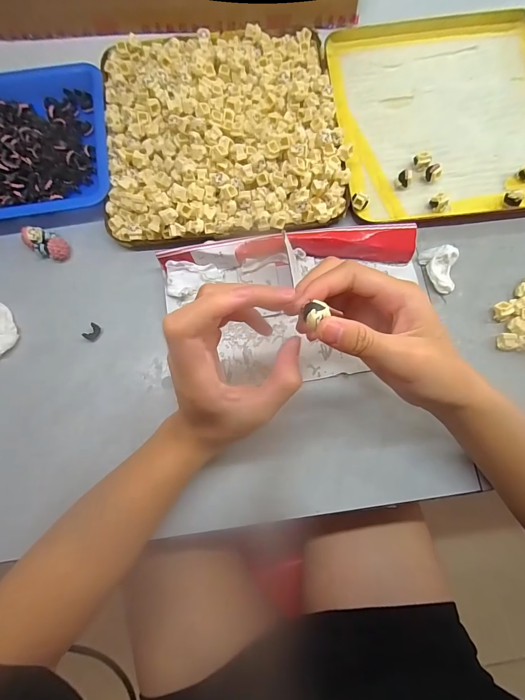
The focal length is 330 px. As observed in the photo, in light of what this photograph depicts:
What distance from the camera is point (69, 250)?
0.331 m

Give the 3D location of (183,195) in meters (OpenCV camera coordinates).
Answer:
(-0.073, -0.144, 0.310)

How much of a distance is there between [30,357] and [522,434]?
40.3cm

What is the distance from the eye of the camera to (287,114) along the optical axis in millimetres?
346

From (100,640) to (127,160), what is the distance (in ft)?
1.772

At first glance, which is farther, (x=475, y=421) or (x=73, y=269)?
(x=73, y=269)

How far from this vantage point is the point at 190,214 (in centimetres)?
31.7

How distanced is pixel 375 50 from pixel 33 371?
1.615 feet

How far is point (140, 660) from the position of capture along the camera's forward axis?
1.168ft

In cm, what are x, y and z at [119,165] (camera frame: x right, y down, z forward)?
(-14.0, -18.0, 32.7)

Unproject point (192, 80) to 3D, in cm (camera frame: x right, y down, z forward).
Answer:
(-7.0, -26.8, 33.3)

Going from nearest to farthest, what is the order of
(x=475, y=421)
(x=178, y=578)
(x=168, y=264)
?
1. (x=475, y=421)
2. (x=168, y=264)
3. (x=178, y=578)

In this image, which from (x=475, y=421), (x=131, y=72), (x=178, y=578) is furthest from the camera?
(x=178, y=578)

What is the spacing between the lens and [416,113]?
36.1 centimetres

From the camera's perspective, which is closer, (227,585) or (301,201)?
(301,201)

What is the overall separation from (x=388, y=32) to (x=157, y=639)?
0.723m

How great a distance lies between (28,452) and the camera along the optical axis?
293mm

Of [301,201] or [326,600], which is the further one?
[326,600]

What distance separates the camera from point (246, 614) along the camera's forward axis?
403mm

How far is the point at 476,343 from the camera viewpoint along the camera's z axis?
309mm

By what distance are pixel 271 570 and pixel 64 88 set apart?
605 millimetres

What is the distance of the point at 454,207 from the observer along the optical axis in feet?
1.095

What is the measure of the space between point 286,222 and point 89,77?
0.863ft
